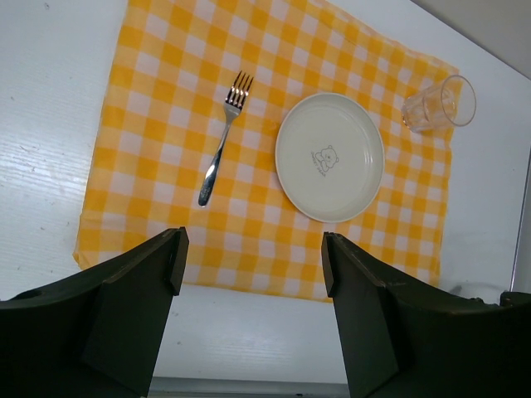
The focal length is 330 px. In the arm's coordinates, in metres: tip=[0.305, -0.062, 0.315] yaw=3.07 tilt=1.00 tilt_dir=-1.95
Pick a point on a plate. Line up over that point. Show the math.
Plate: pixel (328, 151)
Spot straight below the gripper: (166, 224)
Error right in the image: about 0.244 m
Error up in the image: about 0.114 m
Image right, in the arm's axes = (cos(yaw), sin(yaw)) = (cos(3.07), sin(3.07)) = (-0.997, 0.072)
Image up, in the arm's axes = (-sin(yaw), cos(yaw)) = (-0.072, -0.997)
Move = error right * image right + error up * image up = 0.244 * (-0.997, 0.072) + 0.114 * (-0.072, -0.997) = (-0.251, -0.096) m
New position = tip + move = (0.305, -0.062) + (-0.251, -0.096) = (0.054, -0.158) m
Distance to move = sqrt((-0.251)^2 + (-0.096)^2) = 0.269 m
Lined up before moving (within 0.02 m)? 0.269 >= 0.02, so no
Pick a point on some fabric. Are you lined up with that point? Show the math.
Fabric: pixel (183, 51)
Spot straight below the gripper: (166, 224)
Error right in the image: about 0.015 m
Error up in the image: about 0.225 m
Image right, in the arm's axes = (cos(yaw), sin(yaw)) = (cos(3.07), sin(3.07)) = (-0.997, 0.072)
Image up, in the arm's axes = (-sin(yaw), cos(yaw)) = (-0.072, -0.997)
Move = error right * image right + error up * image up = 0.015 * (-0.997, 0.072) + 0.225 * (-0.072, -0.997) = (-0.031, -0.223) m
New position = tip + move = (0.305, -0.062) + (-0.031, -0.223) = (0.274, -0.285) m
Distance to move = sqrt((-0.031)^2 + (-0.223)^2) = 0.225 m
Lined up (within 0.02 m)? 0.225 >= 0.02, so no
